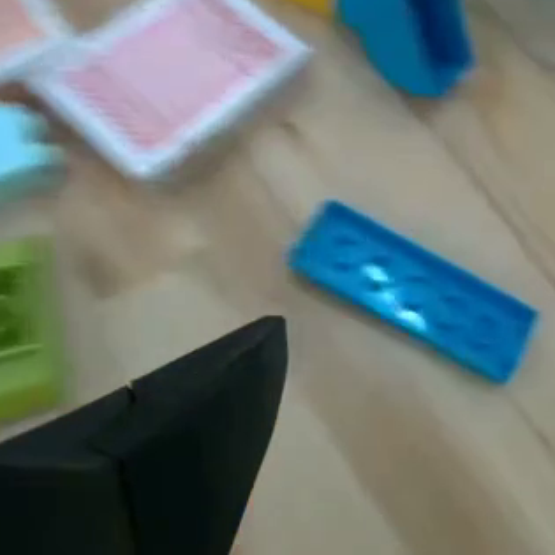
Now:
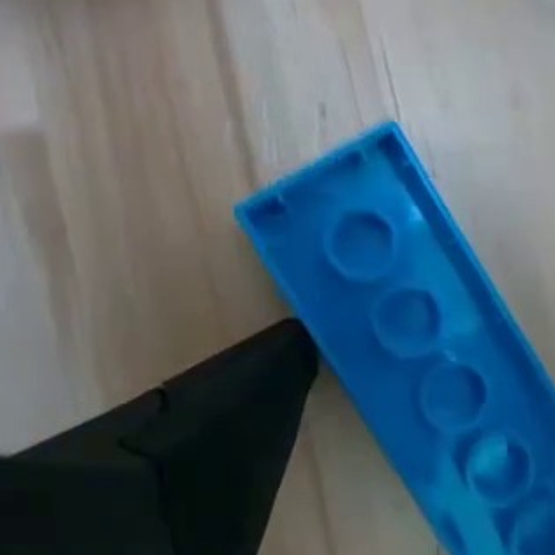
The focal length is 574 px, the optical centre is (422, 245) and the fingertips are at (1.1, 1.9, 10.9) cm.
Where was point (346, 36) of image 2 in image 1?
[312, 162]
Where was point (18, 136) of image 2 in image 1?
[194, 253]
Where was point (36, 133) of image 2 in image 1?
[201, 249]
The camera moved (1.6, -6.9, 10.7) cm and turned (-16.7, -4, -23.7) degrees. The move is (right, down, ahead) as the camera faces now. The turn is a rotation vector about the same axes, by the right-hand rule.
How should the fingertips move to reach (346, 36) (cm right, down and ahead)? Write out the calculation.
In image 1: (312, 162)
Lens distortion: small
Corrected for the turn = (312, 162) rotated by (16.7, 4, 23.7) degrees = (426, -49)
Shift in y = -49 - 36 = -85 px
Pixels from centre = -49 - 245 = -294 px
Depth = (focal length * move down - pixels from centre * move ahead) / shift = (574 * (-6.9) - (-294) * 10.7) / (-85) = (-3960.6 - (-3145.8)) / (-85) = -814.8 / (-85) = 9.6 cm
Right of the camera = (x - centre x) * depth / focal length = (346 - 422) * 9.6 / 574 = -1.3 cm
Down from the camera = (y - centre y) * depth / focal length = (36 - 245) * 9.6 / 574 = -3.5 cm
Offset = (right, down, depth) - fingertips = (-1.3, -3.5, 9.6) - (1.1, 1.9, 10.9) = (-2.4, -5.4, -1.3) cm
Would the fingertips close on that exact spot? no
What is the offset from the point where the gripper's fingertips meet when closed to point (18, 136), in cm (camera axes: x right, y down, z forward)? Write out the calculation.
In image 1: (194, 253)
Lens distortion: small
Corrected for the turn = (194, 253) rotated by (16.7, 4, 23.7) degrees = (277, -2)
Shift in x = 277 - 18 = 259 px
Pixels from centre = 277 - 422 = -145 px
Depth = (focal length * move right - pixels from centre * move ahead) / shift = (574 * 1.6 - (-145) * 10.7) / 259 = (918.4 - (-1551.5)) / 259 = 2469.9 / 259 = 9.5 cm
Right of the camera = (x - centre x) * depth / focal length = (18 - 422) * 9.5 / 574 = -6.7 cm
Down from the camera = (y - centre y) * depth / focal length = (136 - 245) * 9.5 / 574 = -1.8 cm
Offset = (right, down, depth) - fingertips = (-6.7, -1.8, 9.5) - (1.1, 1.9, 10.9) = (-7.8, -3.7, -1.4) cm
Would the fingertips close on that exact spot? no
